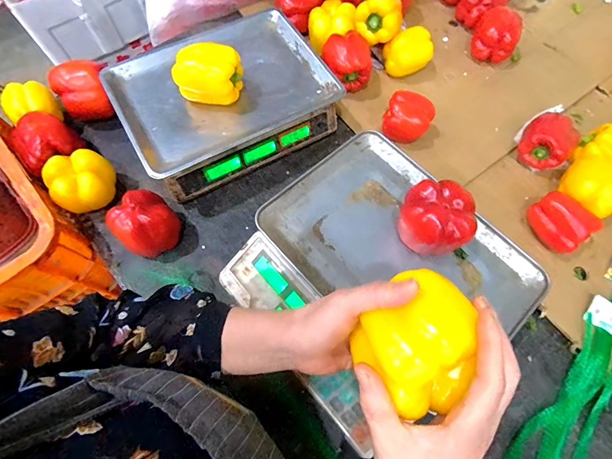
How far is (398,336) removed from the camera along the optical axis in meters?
0.238

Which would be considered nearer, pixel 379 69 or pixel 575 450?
pixel 575 450

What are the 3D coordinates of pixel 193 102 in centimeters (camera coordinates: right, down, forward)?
(-18.7, -21.0, 54.7)

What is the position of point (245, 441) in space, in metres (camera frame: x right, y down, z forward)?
(-0.043, 0.153, 0.238)

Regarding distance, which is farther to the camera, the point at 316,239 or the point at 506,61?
the point at 506,61

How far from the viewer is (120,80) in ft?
1.798

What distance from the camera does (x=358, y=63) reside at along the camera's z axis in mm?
601

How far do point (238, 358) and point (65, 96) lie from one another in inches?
22.89

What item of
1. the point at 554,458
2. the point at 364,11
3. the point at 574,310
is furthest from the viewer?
the point at 364,11

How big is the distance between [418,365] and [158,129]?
1.664 ft

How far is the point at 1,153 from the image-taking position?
1.628ft

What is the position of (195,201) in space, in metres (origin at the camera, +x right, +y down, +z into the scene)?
(-0.199, -0.051, 0.595)

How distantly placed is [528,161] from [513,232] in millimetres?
136

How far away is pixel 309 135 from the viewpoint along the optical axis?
602 mm

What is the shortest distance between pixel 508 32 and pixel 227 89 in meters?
0.556

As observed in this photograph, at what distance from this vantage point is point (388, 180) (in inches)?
19.64

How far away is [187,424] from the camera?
21.1cm

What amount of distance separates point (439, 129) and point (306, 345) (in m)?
0.535

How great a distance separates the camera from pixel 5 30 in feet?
5.806

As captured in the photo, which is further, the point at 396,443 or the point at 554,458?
the point at 554,458

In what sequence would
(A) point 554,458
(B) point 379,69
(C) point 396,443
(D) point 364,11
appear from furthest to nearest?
1. (B) point 379,69
2. (D) point 364,11
3. (A) point 554,458
4. (C) point 396,443

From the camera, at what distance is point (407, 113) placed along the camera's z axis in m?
0.577

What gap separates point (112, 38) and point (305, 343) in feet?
4.465
